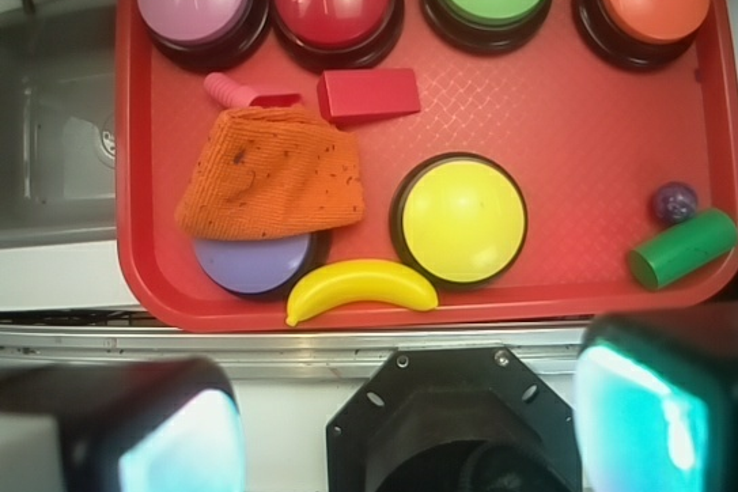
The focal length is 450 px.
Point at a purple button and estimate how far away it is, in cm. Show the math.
Position in the image: (252, 261)
Opposite edges: (202, 268), (305, 263)
Apparent span = √((305 - 202)² + (268 - 263)²) = 103 px
Physical span ≈ 6.4 cm
Distance from the camera = focal length · physical span / apparent span = 450 · 6.4 / 103 = 28.0 cm
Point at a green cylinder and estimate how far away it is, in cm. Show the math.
Position in the image: (682, 250)
Opposite edges: (634, 275), (733, 221)
Apparent span = √((733 - 634)² + (275 - 221)²) = 113 px
Physical span ≈ 6.9 cm
Distance from the camera = focal length · physical span / apparent span = 450 · 6.9 / 113 = 27.5 cm
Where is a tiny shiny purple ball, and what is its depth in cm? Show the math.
Position in the image: (674, 203)
Opposite edges: (653, 213), (694, 192)
Apparent span = √((694 - 653)² + (213 - 192)²) = 46 px
Physical span ≈ 2.7 cm
Distance from the camera = focal length · physical span / apparent span = 450 · 2.7 / 46 = 26.4 cm
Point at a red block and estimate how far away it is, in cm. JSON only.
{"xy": [369, 95], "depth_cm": 29.3}
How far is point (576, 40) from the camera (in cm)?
30.9
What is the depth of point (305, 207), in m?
0.26
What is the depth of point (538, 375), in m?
0.29
